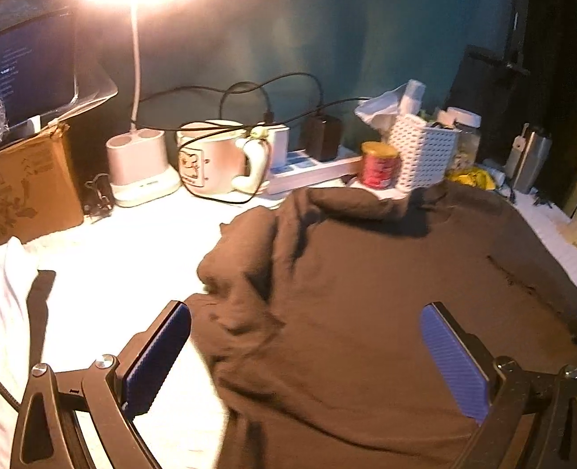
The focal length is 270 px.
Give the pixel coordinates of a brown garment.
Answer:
[352, 310]

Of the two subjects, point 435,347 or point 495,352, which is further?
point 495,352

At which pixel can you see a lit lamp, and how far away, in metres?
[140,164], 0.334 metres

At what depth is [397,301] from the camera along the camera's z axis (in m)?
0.23

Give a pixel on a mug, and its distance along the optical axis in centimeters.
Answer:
[215, 164], 33.0 centimeters

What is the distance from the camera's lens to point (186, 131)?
308 mm

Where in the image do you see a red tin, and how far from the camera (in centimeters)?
[380, 165], 38.2 centimeters

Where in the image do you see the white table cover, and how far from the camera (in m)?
[130,270], 0.234 m

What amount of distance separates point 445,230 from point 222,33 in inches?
15.80

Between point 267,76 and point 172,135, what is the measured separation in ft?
0.55

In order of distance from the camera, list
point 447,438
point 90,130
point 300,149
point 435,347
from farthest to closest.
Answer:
point 300,149, point 90,130, point 447,438, point 435,347

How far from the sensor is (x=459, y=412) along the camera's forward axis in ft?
0.47

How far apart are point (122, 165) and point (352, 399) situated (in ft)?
1.24

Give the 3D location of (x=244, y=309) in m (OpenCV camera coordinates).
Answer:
(-0.032, 0.053, 0.189)

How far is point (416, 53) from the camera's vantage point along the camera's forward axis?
323 millimetres

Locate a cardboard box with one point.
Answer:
(15, 190)

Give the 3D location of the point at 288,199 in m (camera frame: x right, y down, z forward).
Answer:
(0.000, -0.040, 0.308)

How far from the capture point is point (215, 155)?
1.060ft

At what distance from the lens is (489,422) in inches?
1.61

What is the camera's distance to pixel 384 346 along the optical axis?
0.20 m

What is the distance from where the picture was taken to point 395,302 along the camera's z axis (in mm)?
232

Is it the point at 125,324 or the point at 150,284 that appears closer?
the point at 125,324
